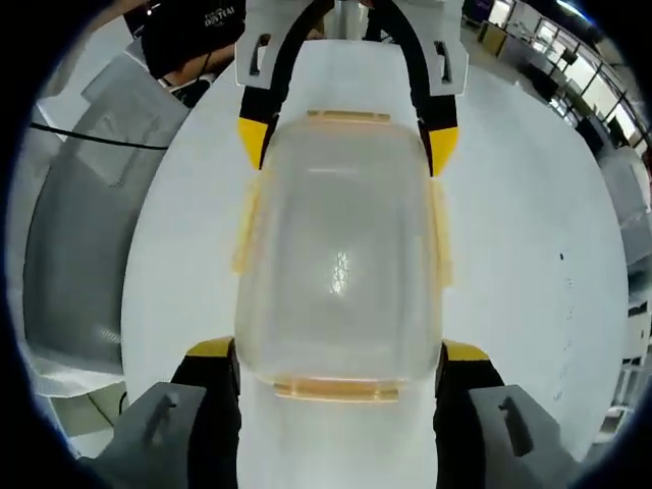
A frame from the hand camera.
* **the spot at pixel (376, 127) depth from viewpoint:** 14.9 centimetres.
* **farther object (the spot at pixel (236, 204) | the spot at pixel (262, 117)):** The spot at pixel (236, 204).
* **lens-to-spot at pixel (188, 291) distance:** 17.5 centimetres.
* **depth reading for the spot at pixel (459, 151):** 21.8 centimetres.
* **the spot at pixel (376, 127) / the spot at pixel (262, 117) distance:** 8.8 centimetres.
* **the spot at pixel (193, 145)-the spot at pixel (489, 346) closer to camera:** The spot at pixel (489, 346).
